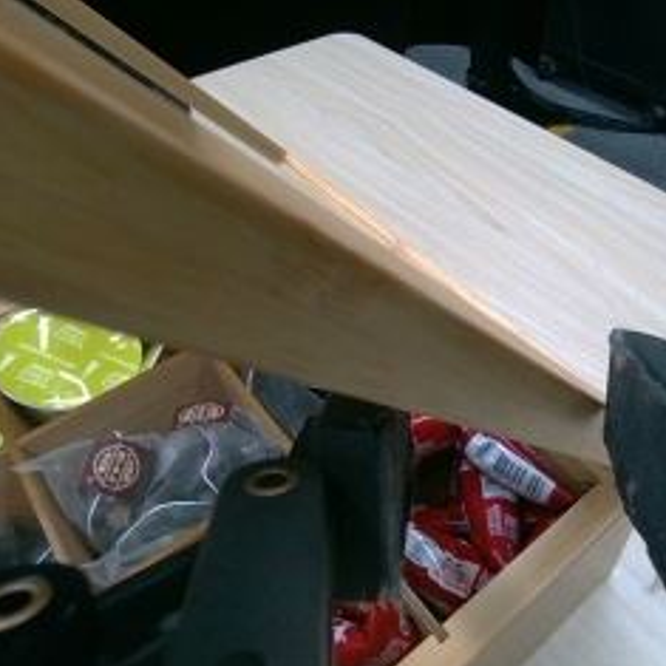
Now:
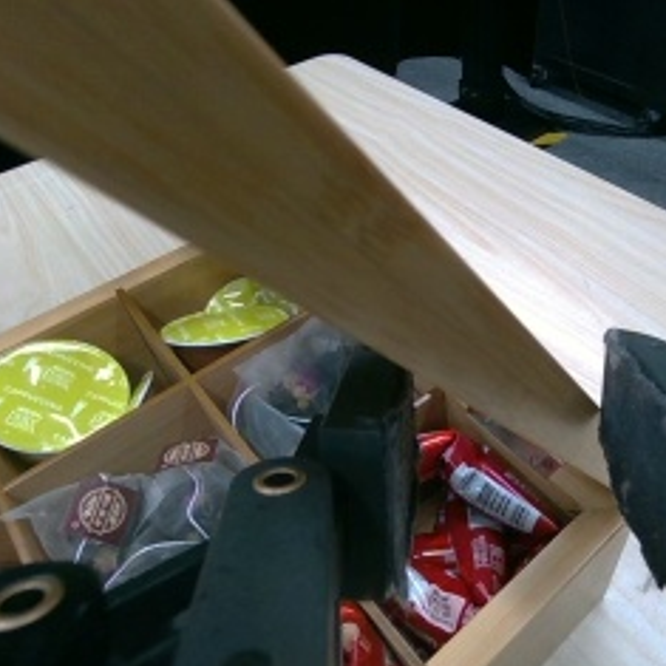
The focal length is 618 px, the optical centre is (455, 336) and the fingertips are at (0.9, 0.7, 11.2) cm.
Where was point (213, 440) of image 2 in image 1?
[228, 403]
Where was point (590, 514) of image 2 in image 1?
[606, 486]
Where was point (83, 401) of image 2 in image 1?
[95, 360]
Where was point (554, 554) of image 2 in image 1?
[569, 524]
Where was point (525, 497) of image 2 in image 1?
[541, 468]
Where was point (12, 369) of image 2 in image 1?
[26, 326]
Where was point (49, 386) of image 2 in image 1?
[62, 345]
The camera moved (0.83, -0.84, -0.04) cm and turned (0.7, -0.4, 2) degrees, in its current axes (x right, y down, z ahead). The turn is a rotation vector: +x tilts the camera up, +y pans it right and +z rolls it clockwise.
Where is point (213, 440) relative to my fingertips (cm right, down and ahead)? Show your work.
Same point in image 1: (228, 403)
Lens distortion: small
With the camera's turn undone = (228, 403) rotated by (-0.7, 0.4, -2) degrees = (235, 418)
Disparity in x = 235 - 213 = 22 px
Pixels from centre = 235 - 455 = -220 px
Depth = (focal length * move right - pixels from centre * move ahead) / disparity = (618 * 0.83 - (-220) * (-0.04)) / 22 = (512.94 - 8.8) / 22 = 504.14 / 22 = 22.9 cm
Right of the camera = (x - centre x) * depth / focal length = (213 - 455) * 22.9 / 618 = -9.0 cm
Down from the camera = (y - centre y) * depth / focal length = (440 - 336) * 22.9 / 618 = 3.9 cm
From the fingertips = (right, down, depth) - fingertips = (-9.0, 3.9, 22.9) - (0.9, 0.7, 11.2) = (-9.9, 3.2, 11.7) cm
Between the fingers? no
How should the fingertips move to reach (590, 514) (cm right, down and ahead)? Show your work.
Same point in image 1: (606, 486)
Lens distortion: small
With the camera's turn undone = (606, 486) rotated by (-0.7, 0.4, -2) degrees = (616, 489)
Disparity in x = 616 - 590 = 26 px
Pixels from centre = 616 - 455 = 161 px
Depth = (focal length * move right - pixels from centre * move ahead) / disparity = (618 * 0.83 - 161 * (-0.04)) / 26 = (512.94 - (-6.44)) / 26 = 519.38 / 26 = 20.0 cm
Right of the camera = (x - centre x) * depth / focal length = (590 - 455) * 20.0 / 618 = 4.4 cm
Down from the camera = (y - centre y) * depth / focal length = (514 - 336) * 20.0 / 618 = 5.8 cm
From the fingertips = (right, down, depth) - fingertips = (4.4, 5.8, 20.0) - (0.9, 0.7, 11.2) = (3.5, 5.1, 8.8) cm
Between the fingers? no
